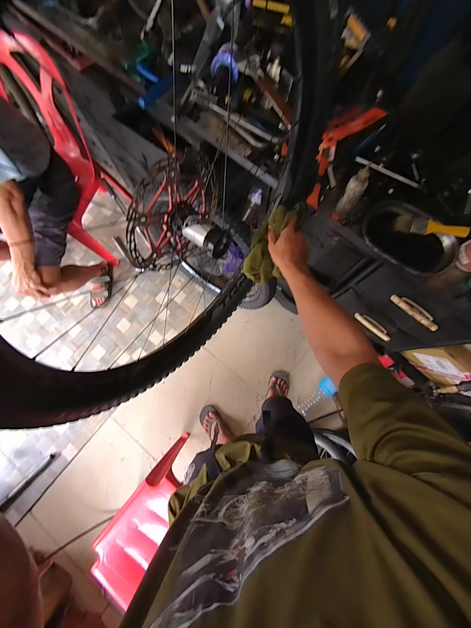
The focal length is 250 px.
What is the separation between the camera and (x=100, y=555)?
0.870 metres

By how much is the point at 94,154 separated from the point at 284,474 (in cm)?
200.3

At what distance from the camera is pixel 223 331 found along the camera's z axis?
1.424 metres

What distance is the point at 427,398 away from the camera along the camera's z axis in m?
0.990

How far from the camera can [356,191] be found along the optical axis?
55.4cm

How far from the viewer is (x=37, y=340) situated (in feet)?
4.834

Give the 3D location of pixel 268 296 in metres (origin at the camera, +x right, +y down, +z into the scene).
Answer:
(0.138, -0.075, 1.058)

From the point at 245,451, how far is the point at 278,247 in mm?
440

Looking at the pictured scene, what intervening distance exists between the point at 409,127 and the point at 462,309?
470 millimetres

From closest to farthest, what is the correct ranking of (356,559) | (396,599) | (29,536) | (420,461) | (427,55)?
1. (396,599)
2. (356,559)
3. (420,461)
4. (427,55)
5. (29,536)

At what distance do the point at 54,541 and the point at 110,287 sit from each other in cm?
129.6

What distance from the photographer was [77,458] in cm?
131.7

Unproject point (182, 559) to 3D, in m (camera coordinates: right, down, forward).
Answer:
(-0.057, 0.260, 0.266)

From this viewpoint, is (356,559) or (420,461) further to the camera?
(420,461)

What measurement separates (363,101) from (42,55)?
3.491 ft

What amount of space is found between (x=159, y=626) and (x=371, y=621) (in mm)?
165

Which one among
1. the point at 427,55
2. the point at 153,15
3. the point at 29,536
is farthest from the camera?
the point at 29,536

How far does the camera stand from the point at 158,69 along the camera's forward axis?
0.715 metres

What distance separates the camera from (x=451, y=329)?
2.183ft

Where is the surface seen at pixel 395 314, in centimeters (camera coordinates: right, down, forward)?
(50.1, 0.1, 79.0)

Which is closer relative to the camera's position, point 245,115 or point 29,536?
point 245,115

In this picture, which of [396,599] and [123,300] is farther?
[123,300]

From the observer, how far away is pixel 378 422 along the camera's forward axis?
0.261 meters
